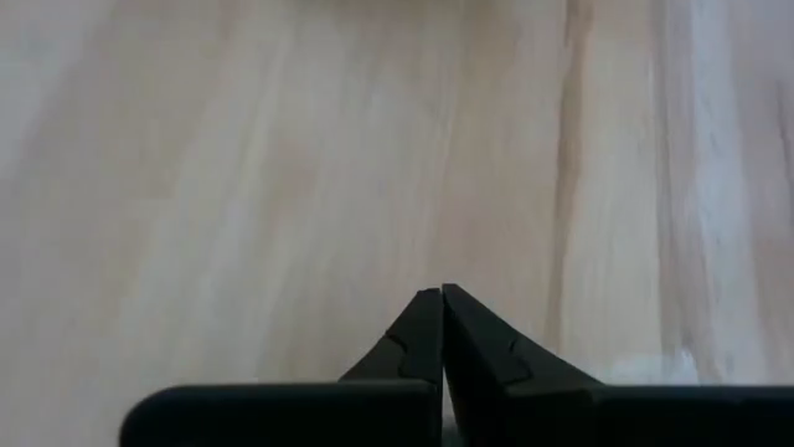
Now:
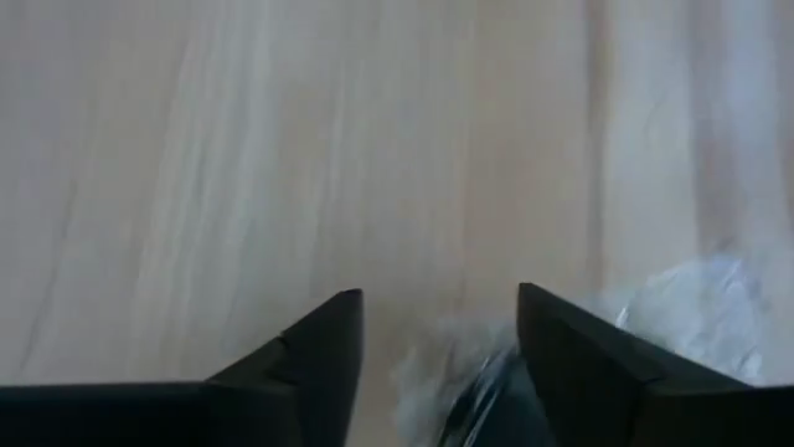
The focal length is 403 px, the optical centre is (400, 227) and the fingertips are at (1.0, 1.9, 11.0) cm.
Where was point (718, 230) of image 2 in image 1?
[683, 327]
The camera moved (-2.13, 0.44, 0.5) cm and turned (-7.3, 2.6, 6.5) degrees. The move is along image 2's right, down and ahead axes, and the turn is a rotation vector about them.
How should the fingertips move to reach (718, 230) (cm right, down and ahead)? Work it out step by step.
In image 1: (683, 327)
Lens distortion: small
With the camera's turn undone = (683, 327) rotated by (7.3, -2.6, -6.5) degrees = (658, 242)
Disparity in x = 658 - 718 = -60 px
Pixels from centre = 658 - 400 = 258 px
Depth = (focal length × move right - pixels from centre × move ahead) / disparity = (403 × (-2.13) - 258 × 0.5) / (-60) = (-858.39 - 129) / (-60) = -987.39 / (-60) = 16.5 cm
Right of the camera ≈ 13.2 cm
Down from the camera ≈ 0.1 cm
From the fingertips = (right, down, depth) - fingertips = (13.2, 0.1, 16.5) - (1.0, 1.9, 11.0) = (12.2, -1.8, 5.5) cm
Is that point where the fingertips would close? no
